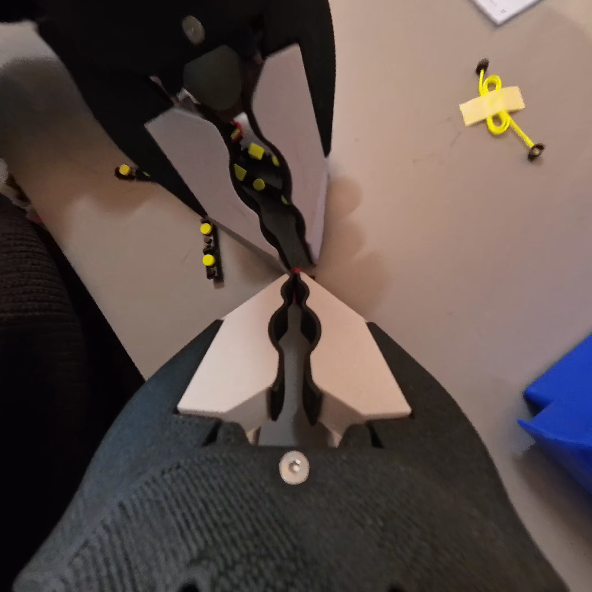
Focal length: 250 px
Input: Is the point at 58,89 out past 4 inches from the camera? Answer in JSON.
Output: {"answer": true}
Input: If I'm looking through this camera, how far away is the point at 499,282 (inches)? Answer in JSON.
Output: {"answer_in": 5.7}
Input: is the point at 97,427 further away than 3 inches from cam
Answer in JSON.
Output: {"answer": true}
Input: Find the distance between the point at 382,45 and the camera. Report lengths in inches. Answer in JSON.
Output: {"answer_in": 7.1}
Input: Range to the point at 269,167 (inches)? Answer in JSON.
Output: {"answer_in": 7.2}
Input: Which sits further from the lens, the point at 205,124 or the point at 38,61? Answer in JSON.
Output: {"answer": "point at 38,61"}
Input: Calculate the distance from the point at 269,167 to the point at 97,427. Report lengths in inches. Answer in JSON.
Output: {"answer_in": 8.7}
